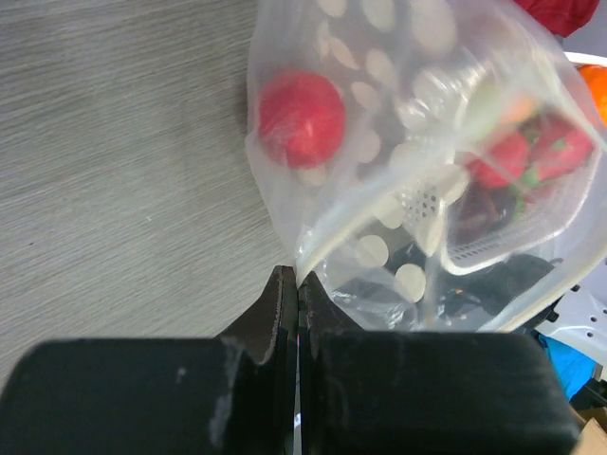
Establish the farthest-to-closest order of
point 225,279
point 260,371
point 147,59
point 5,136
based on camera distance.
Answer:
point 225,279 → point 147,59 → point 5,136 → point 260,371

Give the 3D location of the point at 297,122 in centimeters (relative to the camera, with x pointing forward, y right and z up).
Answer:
(20.5, -0.4, 5.9)

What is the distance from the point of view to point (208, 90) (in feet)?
0.968

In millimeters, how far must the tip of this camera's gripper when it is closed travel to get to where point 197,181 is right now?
195

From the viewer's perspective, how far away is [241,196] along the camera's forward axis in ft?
1.116

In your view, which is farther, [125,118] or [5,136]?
[125,118]

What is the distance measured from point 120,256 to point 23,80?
13.7 centimetres

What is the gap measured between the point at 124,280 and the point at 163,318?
5.4 centimetres

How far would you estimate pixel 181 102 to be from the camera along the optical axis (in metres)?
0.287

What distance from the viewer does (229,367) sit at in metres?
0.034

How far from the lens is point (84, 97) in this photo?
0.828 feet

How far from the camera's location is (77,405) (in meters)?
0.031

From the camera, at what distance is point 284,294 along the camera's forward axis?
11.2 cm

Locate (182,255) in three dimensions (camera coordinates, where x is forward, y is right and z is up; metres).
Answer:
(0.327, -0.107, -0.023)

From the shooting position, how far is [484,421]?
30mm

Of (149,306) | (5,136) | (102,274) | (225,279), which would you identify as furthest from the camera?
(225,279)

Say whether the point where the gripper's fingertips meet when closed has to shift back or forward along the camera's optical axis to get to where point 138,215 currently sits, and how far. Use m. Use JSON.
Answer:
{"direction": "forward", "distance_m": 0.147}

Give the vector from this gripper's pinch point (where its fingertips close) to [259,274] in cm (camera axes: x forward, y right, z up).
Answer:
(23.0, -4.2, -2.7)

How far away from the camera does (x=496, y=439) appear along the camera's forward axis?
2.9 cm

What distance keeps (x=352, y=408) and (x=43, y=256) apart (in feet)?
1.006

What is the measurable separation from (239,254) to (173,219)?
2.92 inches

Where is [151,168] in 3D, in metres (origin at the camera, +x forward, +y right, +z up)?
(0.290, -0.120, 0.048)

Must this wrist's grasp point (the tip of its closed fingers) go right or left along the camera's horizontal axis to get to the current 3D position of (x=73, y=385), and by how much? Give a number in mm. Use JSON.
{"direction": "left", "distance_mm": 17}

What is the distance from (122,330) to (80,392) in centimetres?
32.7

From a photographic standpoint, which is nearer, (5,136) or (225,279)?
(5,136)

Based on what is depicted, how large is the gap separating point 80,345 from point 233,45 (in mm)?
306

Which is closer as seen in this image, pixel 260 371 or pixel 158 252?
pixel 260 371
